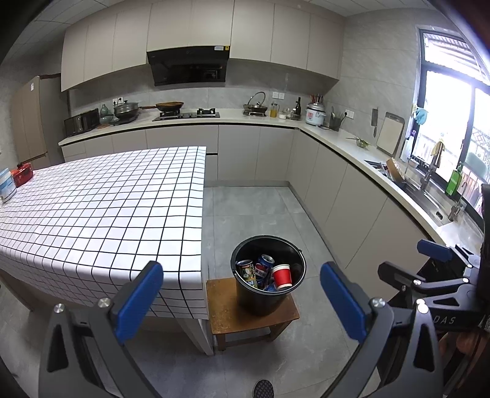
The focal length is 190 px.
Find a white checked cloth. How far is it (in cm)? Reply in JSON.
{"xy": [101, 208], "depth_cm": 40.6}
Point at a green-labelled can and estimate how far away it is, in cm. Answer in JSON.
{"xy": [246, 271], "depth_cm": 57.6}
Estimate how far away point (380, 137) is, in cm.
125.9
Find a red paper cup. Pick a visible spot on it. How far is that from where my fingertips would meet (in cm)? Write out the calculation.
Where the fingertips would meet: pixel (239, 257), depth ~ 13.1 cm
Red paper cup: pixel (282, 276), depth ~ 59.7 cm
Ahead = object depth - fingertip depth = 59.7 - 13.1 = 46.6 cm
Right of the fingertips ~ 14.3 cm
Down from the fingertips ~ 19.7 cm
Distance = sqrt(ahead**2 + right**2 + down**2) = sqrt(46.6**2 + 14.3**2 + 19.7**2) = 52.6 cm
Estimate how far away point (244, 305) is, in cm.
62.5
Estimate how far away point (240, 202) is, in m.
1.97
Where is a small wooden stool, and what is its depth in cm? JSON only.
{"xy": [226, 315], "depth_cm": 62.2}
